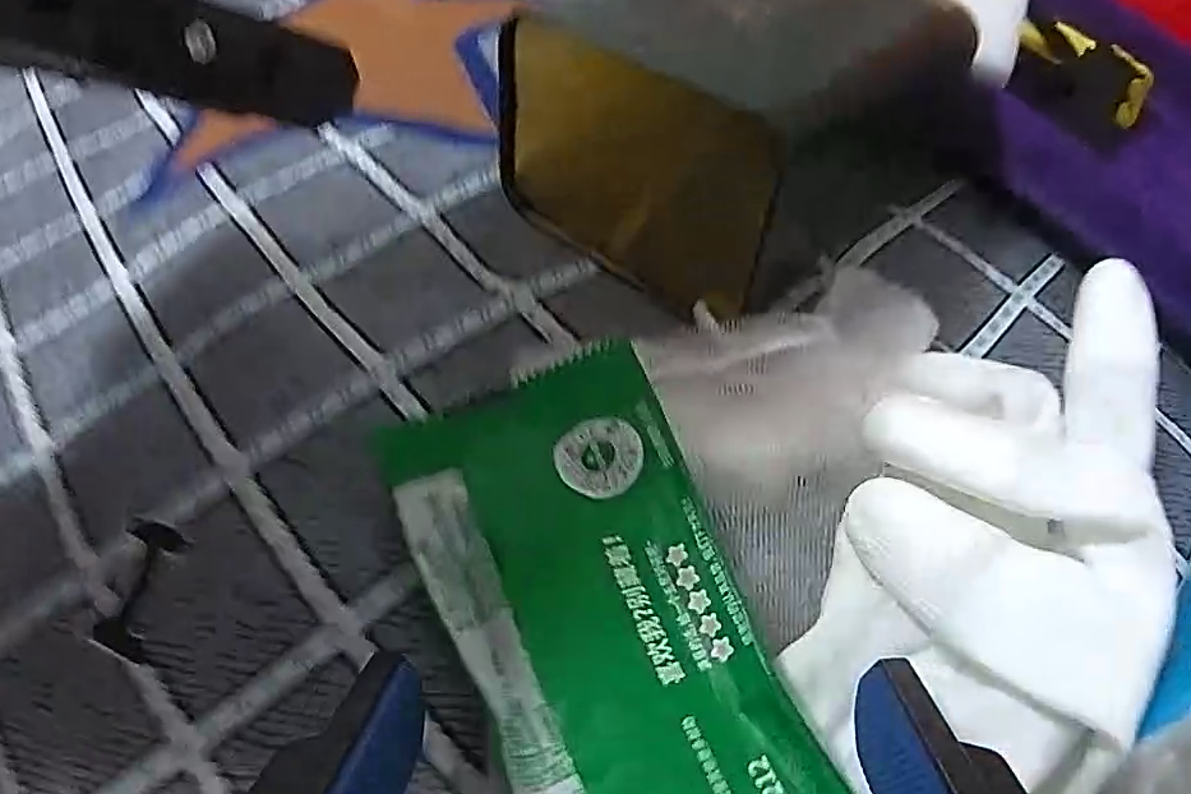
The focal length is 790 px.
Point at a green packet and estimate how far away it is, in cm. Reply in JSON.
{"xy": [651, 684], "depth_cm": 12.5}
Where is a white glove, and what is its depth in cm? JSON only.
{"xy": [1009, 544], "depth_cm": 11.8}
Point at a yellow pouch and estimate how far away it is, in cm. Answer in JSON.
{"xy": [1085, 65], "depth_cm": 26.2}
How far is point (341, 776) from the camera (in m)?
0.082
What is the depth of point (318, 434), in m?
0.159
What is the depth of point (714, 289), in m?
0.179
